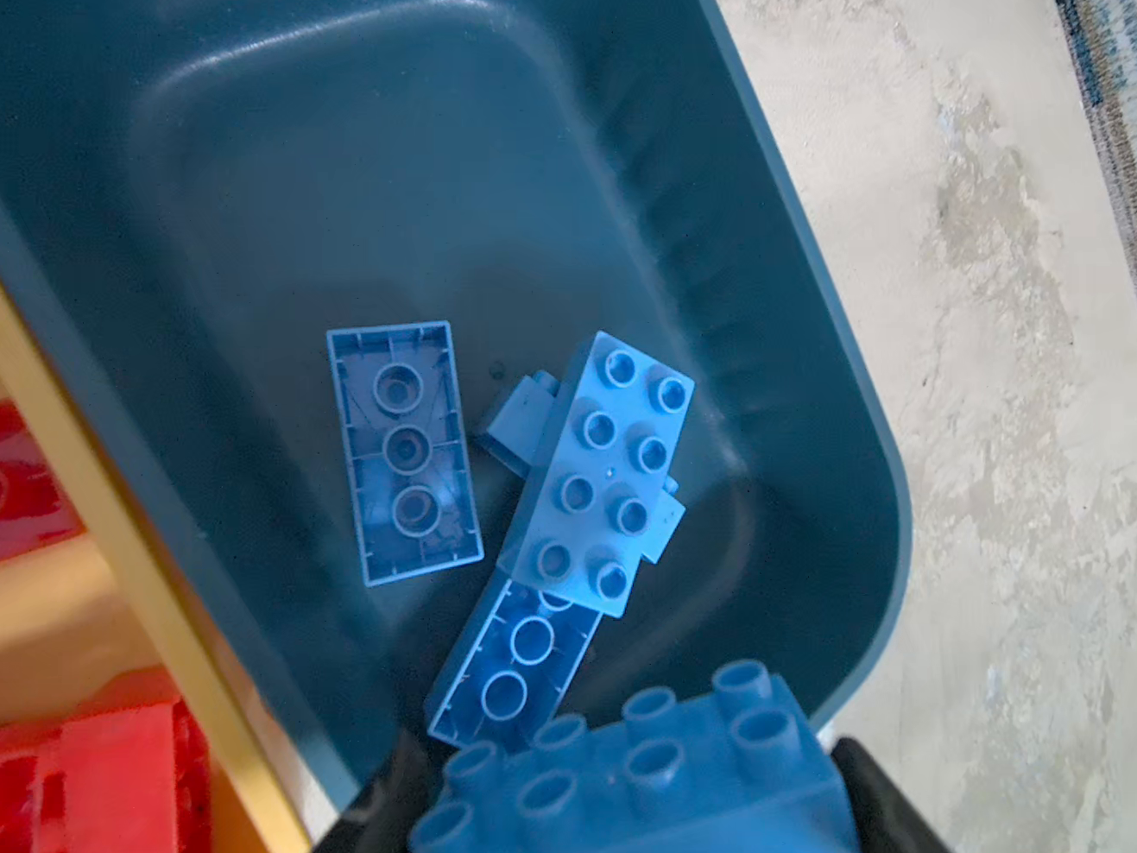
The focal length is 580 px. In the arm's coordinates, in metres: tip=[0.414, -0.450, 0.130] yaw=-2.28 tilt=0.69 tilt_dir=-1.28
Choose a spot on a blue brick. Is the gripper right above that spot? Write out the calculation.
Blue brick: at (633, 848)
Where the gripper would land: (630, 765)
Error right in the picture ≈ -0.007 m
Error up in the picture ≈ -0.001 m
Picture right, in the arm's axes = (cos(yaw), sin(yaw)) = (cos(-2.28), sin(-2.28)) = (-0.651, -0.759)
Picture up, in the arm's axes = (-sin(yaw), cos(yaw)) = (0.759, -0.651)
Move = error right × picture right + error up × picture up = -0.007 × (-0.651, -0.759) + (-0.001) × (0.759, -0.651) = (0.004, 0.006) m
Goal = tip + move = (0.414, -0.450) + (0.004, 0.006) = (0.418, -0.444) m
Length of the move = √(0.004² + 0.006²) = 0.007 m
Lined up (within 0.02 m)? 0.007 < 0.02, so yes
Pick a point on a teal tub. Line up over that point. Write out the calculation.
Teal tub: at (274, 157)
Where the gripper would land: (630, 765)
Error right in the picture ≈ -0.068 m
Error up in the picture ≈ 0.130 m
Picture right, in the arm's axes = (cos(yaw), sin(yaw)) = (cos(-2.28), sin(-2.28)) = (-0.651, -0.759)
Picture up, in the arm's axes = (-sin(yaw), cos(yaw)) = (0.759, -0.651)
Move = error right × picture right + error up × picture up = -0.068 × (-0.651, -0.759) + 0.130 × (0.759, -0.651) = (0.143, -0.033) m
Goal = tip + move = (0.414, -0.450) + (0.143, -0.033) = (0.557, -0.483) m
Length of the move = √(0.143² + (-0.033)²) = 0.147 m
Lined up before the move (within 0.02 m)? 0.147 ≥ 0.02, so no
